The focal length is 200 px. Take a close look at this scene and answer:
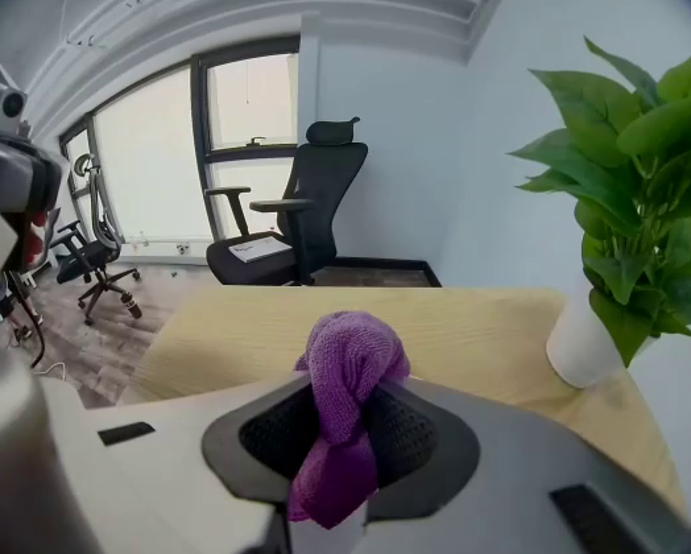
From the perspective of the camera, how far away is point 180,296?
1.339 metres

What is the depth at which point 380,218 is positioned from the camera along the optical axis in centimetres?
147.0

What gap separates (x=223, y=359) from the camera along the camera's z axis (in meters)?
0.163

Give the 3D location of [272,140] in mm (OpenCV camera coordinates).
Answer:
(-601, -1123, 1394)

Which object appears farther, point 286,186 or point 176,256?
point 176,256

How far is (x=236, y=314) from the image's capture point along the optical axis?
0.690ft

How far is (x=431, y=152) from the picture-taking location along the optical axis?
1162 mm

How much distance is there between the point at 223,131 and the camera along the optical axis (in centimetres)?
131.9

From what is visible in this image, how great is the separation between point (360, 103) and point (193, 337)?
1.458 metres

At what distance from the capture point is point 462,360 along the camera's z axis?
16.8 cm

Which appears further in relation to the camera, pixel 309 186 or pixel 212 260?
pixel 309 186

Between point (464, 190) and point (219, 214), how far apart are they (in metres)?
2.107

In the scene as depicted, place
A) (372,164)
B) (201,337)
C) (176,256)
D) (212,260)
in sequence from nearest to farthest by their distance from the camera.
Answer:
(201,337) < (212,260) < (372,164) < (176,256)

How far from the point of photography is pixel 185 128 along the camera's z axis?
1209mm

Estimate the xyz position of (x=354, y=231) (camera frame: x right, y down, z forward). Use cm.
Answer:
(6.7, -36.1, 154.8)

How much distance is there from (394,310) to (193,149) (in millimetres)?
2133

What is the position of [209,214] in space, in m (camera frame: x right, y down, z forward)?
(-1.301, -0.598, 1.637)

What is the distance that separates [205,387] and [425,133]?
5.118ft

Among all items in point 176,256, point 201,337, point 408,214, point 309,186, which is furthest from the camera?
point 176,256

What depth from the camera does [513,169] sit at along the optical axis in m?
0.670

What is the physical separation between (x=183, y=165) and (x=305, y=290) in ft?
6.948

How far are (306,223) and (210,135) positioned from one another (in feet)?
4.615

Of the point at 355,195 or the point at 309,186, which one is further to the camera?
the point at 355,195
